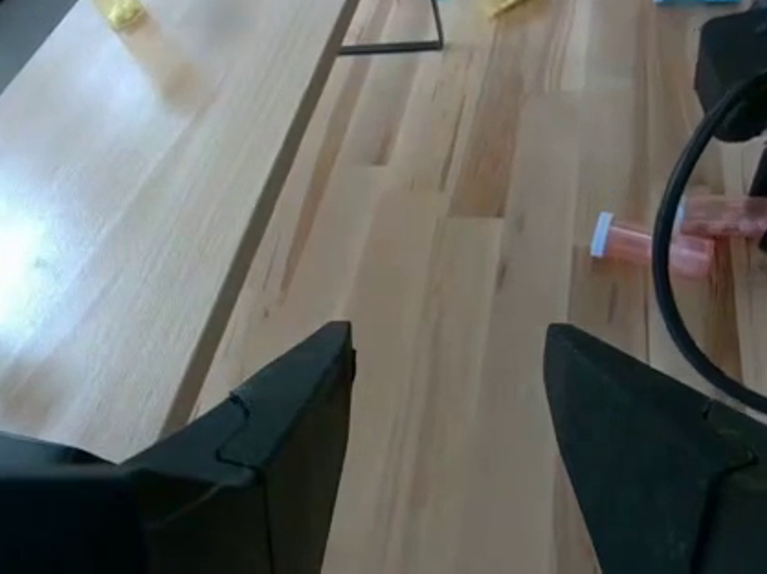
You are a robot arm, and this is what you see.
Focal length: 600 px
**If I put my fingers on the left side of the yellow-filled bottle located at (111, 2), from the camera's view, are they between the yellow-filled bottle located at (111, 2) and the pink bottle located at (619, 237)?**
no

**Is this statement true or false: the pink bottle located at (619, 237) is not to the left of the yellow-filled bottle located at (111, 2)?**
true

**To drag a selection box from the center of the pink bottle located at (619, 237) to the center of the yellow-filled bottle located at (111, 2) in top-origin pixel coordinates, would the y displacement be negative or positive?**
negative

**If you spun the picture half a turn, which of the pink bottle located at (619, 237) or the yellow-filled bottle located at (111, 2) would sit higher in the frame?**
the pink bottle

